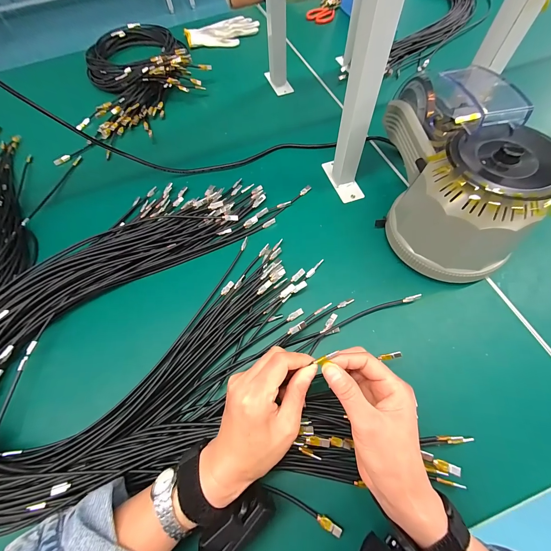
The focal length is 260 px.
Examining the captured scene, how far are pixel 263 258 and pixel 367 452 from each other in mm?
270

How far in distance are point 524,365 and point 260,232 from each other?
38.4 centimetres

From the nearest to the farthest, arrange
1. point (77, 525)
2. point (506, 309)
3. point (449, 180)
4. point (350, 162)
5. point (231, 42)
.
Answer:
point (77, 525)
point (449, 180)
point (506, 309)
point (350, 162)
point (231, 42)

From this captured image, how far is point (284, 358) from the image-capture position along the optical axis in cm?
22.2

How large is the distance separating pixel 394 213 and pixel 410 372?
220 millimetres

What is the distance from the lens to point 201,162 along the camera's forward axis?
55.8 centimetres

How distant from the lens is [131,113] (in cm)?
57.4

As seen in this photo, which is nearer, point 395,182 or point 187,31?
point 395,182

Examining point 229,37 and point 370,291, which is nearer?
point 370,291

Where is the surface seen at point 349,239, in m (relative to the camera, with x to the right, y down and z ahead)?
(0.114, -0.055, 0.409)

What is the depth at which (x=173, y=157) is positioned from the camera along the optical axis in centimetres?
54.7

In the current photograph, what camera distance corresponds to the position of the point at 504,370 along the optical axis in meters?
0.314

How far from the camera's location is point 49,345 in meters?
0.363

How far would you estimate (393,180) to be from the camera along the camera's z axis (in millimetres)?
456

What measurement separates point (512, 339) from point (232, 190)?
1.472 ft

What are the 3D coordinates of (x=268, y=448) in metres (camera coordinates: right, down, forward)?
(-0.005, 0.137, 0.209)

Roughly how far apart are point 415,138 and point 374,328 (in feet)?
0.882

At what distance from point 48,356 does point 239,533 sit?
33.0cm

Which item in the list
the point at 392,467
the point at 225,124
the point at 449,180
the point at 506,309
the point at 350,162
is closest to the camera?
the point at 392,467

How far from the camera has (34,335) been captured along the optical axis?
362 millimetres

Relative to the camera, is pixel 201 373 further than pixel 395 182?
No

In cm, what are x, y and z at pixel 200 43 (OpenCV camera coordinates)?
(-20.4, -62.8, 71.3)

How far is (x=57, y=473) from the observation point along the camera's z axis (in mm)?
266
